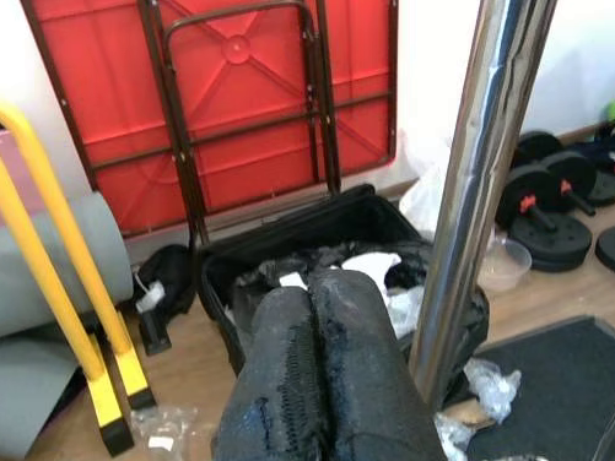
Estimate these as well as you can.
For pixel 19,433 and pixel 174,129, whose distance to the camera is larger? Answer in a sentence.
Answer:
That's pixel 174,129.
Camera-to-pixel 264,321 range? Roughly is fine. Answer in a sentence.
Answer:
It's 9 cm away.
Depth check: is pixel 356,359 in front of pixel 118,277 from the camera's point of view? (yes/no)
Answer:
yes
Guess how far pixel 174,359 is from the lens. Roughly is fine. Answer in a sentence.
Answer:
It's roughly 115 cm from the lens.
camera to pixel 292,218 distance pls
Roughly is fine. Answer in a sentence.
Answer:
It's about 108 cm away.
Q: distance between pixel 118,277 and pixel 174,359? Roughly is fine. Tell me briefly.
Answer:
Best guess: 24 cm.
